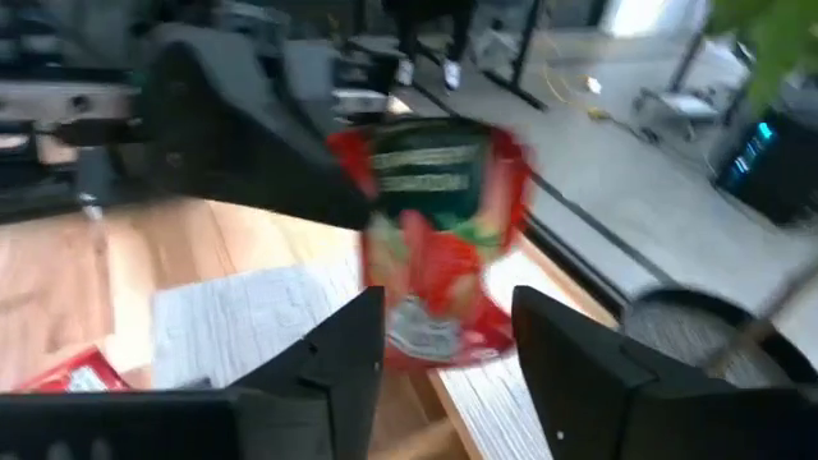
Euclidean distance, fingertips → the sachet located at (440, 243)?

Roughly 1.6 cm.

